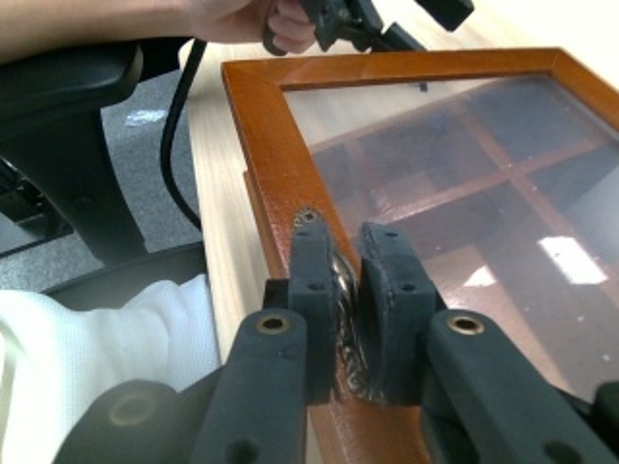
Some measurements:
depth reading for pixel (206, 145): 35.2 centimeters
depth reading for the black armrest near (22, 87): 32.0 centimeters
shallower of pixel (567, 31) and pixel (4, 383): pixel (4, 383)
